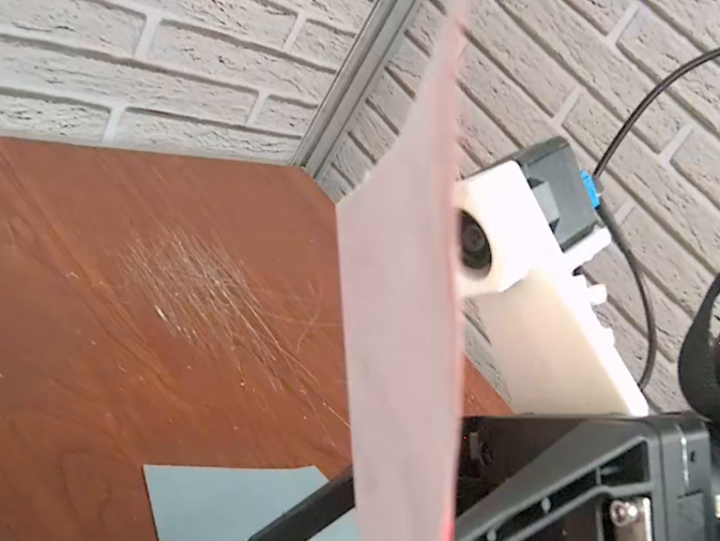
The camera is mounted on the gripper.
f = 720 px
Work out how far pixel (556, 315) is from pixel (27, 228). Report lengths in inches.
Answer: 18.9 inches or so.
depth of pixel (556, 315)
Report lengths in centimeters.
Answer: 21.9 centimeters from the camera.
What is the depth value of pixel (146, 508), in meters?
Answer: The camera is 0.446 meters from pixel (146, 508).
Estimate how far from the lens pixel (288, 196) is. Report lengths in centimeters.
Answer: Somewhere near 86.4 centimeters.
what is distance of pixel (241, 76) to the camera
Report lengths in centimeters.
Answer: About 84.6 centimeters from the camera.
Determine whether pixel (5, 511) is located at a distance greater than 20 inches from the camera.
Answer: no
